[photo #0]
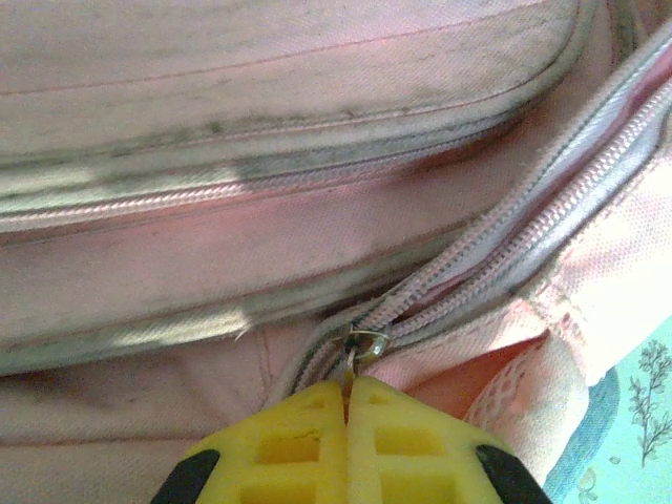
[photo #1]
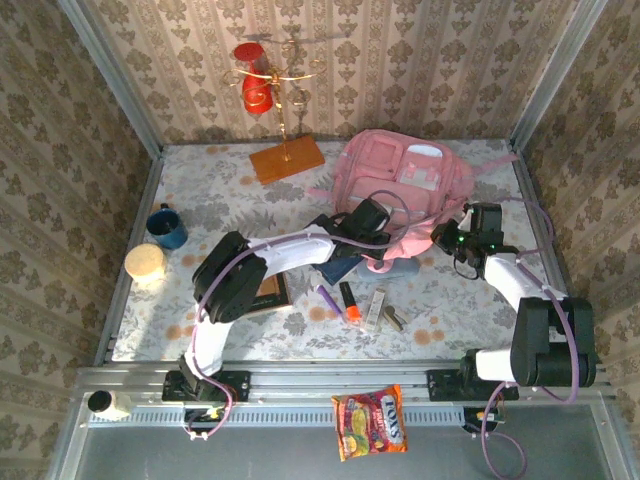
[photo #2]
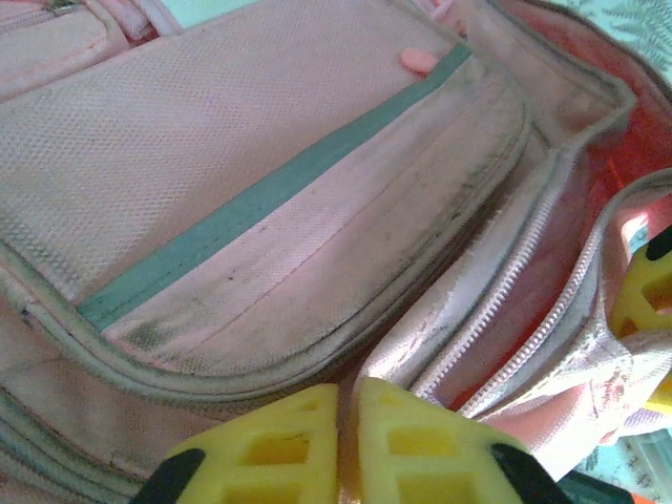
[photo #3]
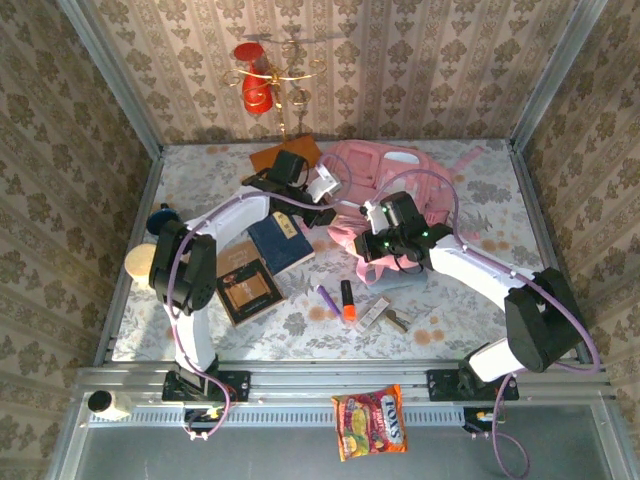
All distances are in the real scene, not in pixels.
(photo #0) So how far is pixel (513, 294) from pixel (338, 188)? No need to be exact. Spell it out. Two inches
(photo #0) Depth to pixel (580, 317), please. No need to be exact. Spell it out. Four inches
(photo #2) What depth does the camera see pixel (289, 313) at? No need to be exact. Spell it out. Five inches
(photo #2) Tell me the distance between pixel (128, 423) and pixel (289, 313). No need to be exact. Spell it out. Two inches
